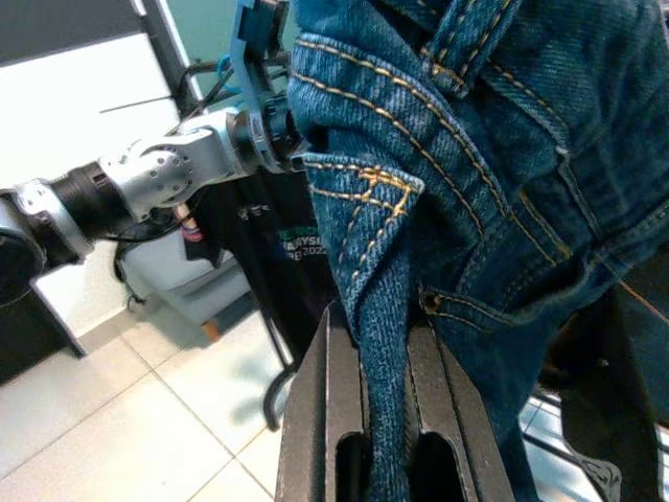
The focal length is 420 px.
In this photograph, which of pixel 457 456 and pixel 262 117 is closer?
pixel 457 456

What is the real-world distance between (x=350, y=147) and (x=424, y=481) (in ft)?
0.21

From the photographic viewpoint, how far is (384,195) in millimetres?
81

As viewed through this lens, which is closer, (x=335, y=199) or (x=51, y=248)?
(x=335, y=199)

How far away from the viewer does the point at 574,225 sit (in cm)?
14.2

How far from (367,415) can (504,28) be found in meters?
0.09

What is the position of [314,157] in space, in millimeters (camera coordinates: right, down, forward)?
(-4, -19, 90)

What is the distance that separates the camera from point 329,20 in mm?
91

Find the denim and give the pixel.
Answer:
[388, 304]

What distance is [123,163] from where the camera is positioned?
0.32 meters

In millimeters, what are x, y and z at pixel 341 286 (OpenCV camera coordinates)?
(2, 8, 82)

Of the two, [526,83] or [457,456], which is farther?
[526,83]

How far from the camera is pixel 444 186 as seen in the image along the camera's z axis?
9.9cm

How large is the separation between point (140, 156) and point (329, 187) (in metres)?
0.29

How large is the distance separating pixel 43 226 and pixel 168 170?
0.09 meters

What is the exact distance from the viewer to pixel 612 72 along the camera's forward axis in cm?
10.9

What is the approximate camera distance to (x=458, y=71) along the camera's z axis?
0.306ft

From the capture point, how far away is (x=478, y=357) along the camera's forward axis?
0.13 m
